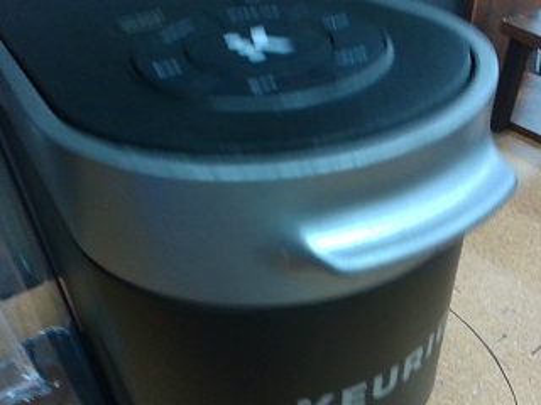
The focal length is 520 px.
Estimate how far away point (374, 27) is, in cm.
14.7
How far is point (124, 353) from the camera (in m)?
0.15
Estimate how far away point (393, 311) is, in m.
0.12
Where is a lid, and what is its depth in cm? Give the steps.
Location: (262, 76)
Edges: (31, 77), (467, 77)
Apparent size = 467 - 31 = 436 px
Actual size: about 10.7 cm
Depth = focal length * actual size / apparent size = 520 * 10.7 / 436 = 12.8 cm
